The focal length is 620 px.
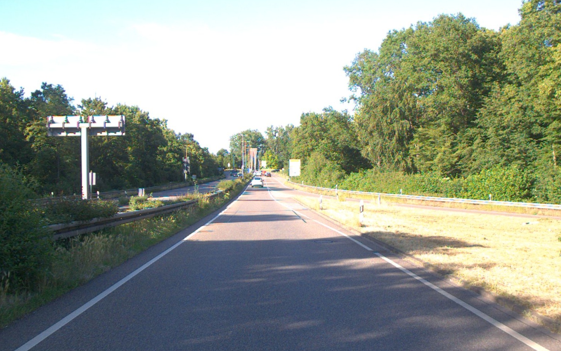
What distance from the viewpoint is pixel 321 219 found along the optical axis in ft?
94.9

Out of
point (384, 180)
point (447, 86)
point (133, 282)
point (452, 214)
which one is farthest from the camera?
point (447, 86)

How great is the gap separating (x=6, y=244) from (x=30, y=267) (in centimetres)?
54

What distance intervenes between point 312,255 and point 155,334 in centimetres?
792

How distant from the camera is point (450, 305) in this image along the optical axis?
26.9 feet

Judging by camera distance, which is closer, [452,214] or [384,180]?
[452,214]

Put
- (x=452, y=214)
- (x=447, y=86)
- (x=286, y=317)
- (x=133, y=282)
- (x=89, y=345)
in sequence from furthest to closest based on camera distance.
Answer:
(x=447, y=86)
(x=452, y=214)
(x=133, y=282)
(x=286, y=317)
(x=89, y=345)

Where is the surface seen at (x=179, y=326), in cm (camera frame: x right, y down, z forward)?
(-112, 159, 679)

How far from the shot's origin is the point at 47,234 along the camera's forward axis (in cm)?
924

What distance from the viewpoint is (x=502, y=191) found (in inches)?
1969

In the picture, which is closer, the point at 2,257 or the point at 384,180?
the point at 2,257

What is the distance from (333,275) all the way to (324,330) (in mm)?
4212

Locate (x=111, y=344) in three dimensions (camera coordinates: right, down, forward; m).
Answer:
(-1.67, 1.59, 6.05)

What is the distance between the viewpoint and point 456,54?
71.2 meters

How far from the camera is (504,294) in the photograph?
869cm

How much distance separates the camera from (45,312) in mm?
7536

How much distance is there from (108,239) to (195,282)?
342 cm

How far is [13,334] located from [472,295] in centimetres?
616

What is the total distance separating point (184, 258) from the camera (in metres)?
13.1

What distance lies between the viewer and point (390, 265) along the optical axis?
12.4 metres

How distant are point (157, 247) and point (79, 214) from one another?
128 inches

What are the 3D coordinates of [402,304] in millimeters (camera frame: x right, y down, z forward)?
(1642, 1647, 8252)

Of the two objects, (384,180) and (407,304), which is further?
(384,180)
